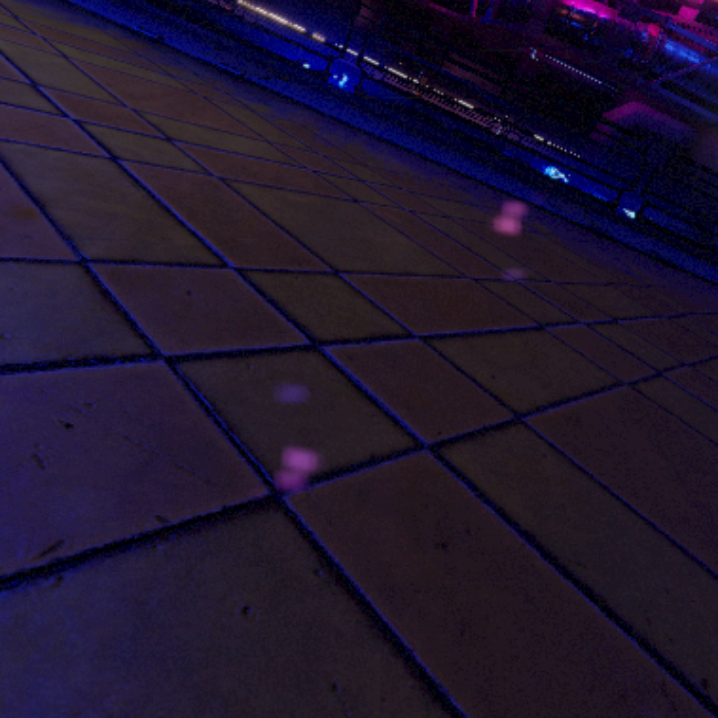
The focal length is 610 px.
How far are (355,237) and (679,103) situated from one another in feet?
75.1

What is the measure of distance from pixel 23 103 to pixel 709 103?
24.7 metres

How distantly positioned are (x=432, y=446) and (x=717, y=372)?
7.99 ft

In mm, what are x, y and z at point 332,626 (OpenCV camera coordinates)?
(-34, 392, 930)

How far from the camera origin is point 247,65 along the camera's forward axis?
8151mm

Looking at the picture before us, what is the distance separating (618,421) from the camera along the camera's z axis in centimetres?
201

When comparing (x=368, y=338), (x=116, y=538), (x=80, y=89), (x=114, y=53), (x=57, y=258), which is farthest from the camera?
(x=114, y=53)

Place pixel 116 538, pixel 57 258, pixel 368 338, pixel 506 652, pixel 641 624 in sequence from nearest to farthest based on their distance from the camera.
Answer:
pixel 116 538 < pixel 506 652 < pixel 641 624 < pixel 57 258 < pixel 368 338

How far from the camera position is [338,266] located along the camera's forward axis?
2309 mm

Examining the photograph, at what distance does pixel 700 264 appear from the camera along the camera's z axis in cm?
932

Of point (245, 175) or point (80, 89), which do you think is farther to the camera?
point (80, 89)

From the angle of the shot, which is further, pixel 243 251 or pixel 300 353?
pixel 243 251

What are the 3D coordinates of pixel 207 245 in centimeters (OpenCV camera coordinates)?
(-48, -38, 201)

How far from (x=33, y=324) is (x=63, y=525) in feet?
1.80

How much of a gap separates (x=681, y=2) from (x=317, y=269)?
26.0 m

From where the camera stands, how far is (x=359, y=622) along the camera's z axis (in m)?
0.95

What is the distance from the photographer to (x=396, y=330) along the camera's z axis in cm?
198

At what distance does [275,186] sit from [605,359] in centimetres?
175

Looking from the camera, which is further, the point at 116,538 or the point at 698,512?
the point at 698,512

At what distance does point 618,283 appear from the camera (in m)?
4.31

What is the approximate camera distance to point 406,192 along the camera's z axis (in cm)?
417

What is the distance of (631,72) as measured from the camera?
1997 centimetres

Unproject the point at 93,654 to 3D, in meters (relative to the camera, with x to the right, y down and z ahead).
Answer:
(-0.31, 0.35, 0.78)
